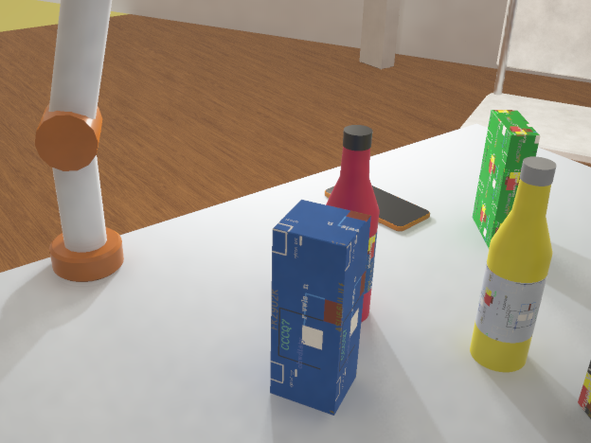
- Depth check: which is nearer the camera, the box @ (502, 168) or the bottle @ (515, 274)?
= bottle
- I'd like to know which is nearer the camera: point (122, 322) or point (525, 271).
= point (525, 271)
- From the camera, how far is point (71, 85) (inches)? Just the number.
= 30.0
